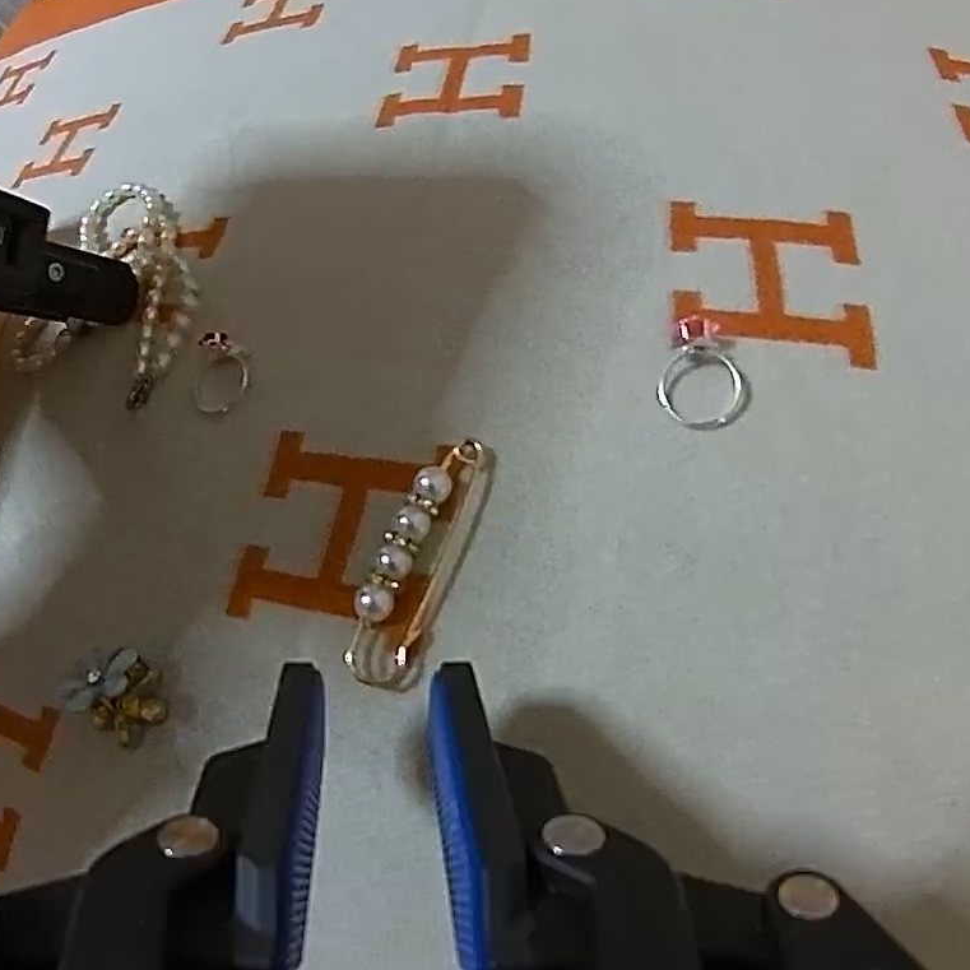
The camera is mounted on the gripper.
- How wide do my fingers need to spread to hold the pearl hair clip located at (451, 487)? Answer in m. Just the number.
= 0.016
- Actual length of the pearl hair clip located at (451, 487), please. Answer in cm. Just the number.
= 5.3
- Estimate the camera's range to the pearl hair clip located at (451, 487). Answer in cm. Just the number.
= 16.0
